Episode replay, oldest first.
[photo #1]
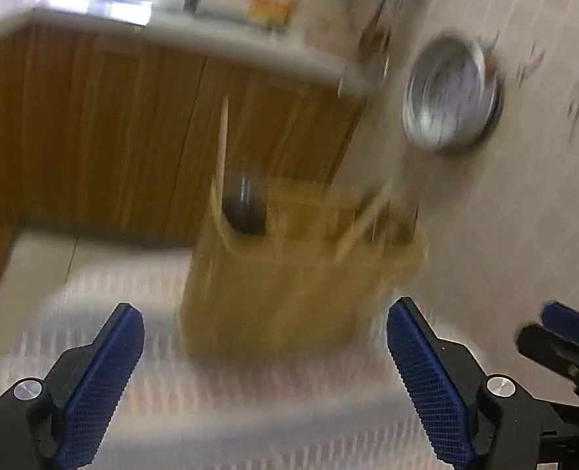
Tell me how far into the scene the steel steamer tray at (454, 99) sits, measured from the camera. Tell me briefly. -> I'd estimate 83.2 cm.
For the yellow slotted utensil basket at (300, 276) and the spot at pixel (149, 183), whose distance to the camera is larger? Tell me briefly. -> The spot at pixel (149, 183), by depth.
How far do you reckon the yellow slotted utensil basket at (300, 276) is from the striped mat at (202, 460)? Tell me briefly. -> The distance is about 16.4 cm.
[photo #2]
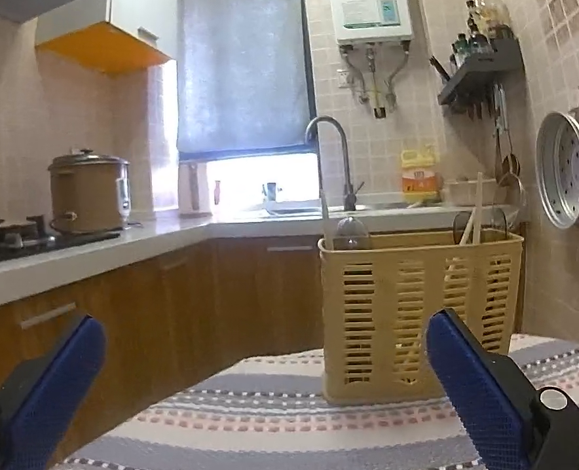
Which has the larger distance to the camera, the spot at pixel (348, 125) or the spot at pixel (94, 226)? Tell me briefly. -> Farther: the spot at pixel (348, 125)
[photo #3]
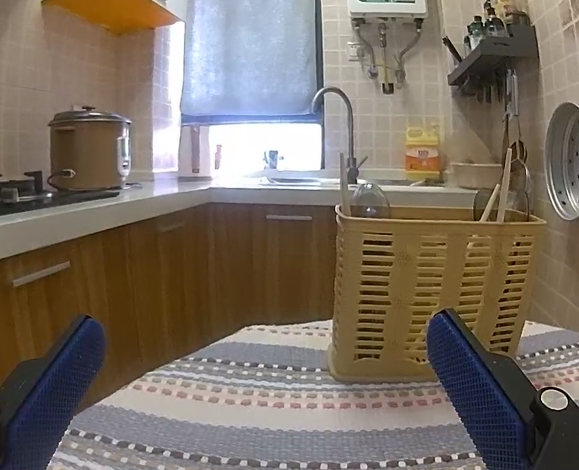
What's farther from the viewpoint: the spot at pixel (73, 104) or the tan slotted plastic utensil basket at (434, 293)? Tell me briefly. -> The spot at pixel (73, 104) is farther.
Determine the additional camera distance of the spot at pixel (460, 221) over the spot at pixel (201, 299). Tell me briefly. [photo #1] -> Approximately 49.0 cm.
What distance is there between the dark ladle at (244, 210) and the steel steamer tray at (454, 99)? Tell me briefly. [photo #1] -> Estimated: 72.8 cm.
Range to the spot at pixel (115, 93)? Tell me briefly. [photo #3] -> 161.4 cm.
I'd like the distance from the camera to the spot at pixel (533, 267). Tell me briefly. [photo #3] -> Estimated at 31.2 cm.
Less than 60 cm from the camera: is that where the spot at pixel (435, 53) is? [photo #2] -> No
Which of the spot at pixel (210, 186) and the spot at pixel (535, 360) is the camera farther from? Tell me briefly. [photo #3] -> The spot at pixel (210, 186) sits farther back.
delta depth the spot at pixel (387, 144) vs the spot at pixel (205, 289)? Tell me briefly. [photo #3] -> Around 38.4 cm deeper.
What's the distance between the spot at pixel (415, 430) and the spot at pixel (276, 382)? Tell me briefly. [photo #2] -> Approximately 15.1 cm.
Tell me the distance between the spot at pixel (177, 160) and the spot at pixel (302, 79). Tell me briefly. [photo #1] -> Close to 45.5 cm.
